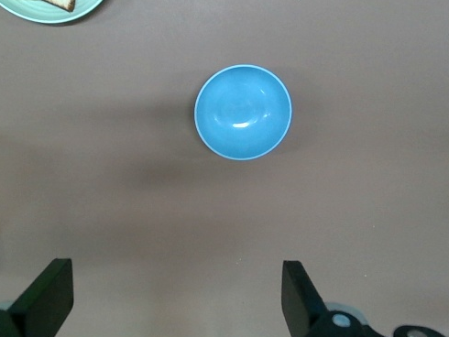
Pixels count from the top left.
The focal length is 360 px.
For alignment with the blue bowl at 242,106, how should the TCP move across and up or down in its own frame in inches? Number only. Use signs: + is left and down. [-2.7, -2.8]
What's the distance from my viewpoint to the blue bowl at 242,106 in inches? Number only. 20.8
